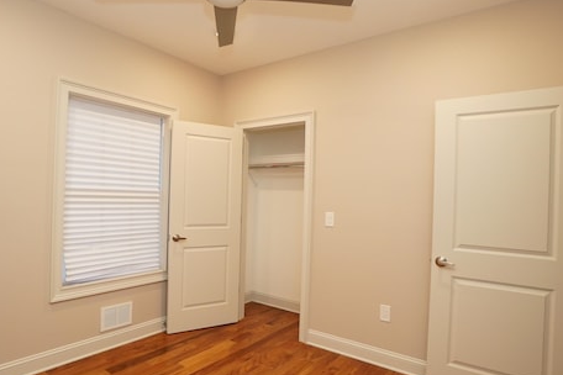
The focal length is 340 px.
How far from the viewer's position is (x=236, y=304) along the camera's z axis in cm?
360

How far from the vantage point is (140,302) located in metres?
3.07

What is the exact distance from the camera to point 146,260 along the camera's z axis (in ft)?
10.4

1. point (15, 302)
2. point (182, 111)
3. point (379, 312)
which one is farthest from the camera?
point (182, 111)

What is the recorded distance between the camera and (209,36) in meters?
3.01

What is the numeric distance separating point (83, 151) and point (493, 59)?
318 centimetres

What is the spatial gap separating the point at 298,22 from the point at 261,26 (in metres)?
0.30

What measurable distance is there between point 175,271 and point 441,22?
10.1ft

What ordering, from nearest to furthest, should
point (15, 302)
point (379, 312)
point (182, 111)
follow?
1. point (15, 302)
2. point (379, 312)
3. point (182, 111)

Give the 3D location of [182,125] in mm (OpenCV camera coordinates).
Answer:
(-982, -607, 3298)

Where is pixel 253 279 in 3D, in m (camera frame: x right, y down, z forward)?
(-0.38, 1.21, 4.42)

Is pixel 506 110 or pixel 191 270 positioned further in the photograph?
pixel 191 270

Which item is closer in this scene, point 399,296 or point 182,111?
point 399,296

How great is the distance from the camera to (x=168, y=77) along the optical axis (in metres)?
3.36

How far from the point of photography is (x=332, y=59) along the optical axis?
3.21 metres

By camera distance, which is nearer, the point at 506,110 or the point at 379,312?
the point at 506,110

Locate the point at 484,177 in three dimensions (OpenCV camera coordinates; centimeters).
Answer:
(132, -6, 238)

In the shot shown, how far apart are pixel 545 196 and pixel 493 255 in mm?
462

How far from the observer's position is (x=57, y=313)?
2484 millimetres

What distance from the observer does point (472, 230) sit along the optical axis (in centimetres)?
240

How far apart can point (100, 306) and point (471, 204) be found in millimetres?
2971

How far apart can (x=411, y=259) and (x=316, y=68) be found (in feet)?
6.22

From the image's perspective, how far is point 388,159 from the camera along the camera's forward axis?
2898mm
